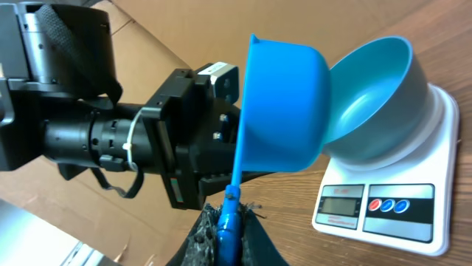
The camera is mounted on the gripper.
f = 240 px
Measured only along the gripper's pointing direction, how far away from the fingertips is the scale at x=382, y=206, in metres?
roughly 0.131m
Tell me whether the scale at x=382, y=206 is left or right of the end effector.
right
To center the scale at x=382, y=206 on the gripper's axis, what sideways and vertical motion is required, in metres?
right: 0.161m, then down: 0.110m
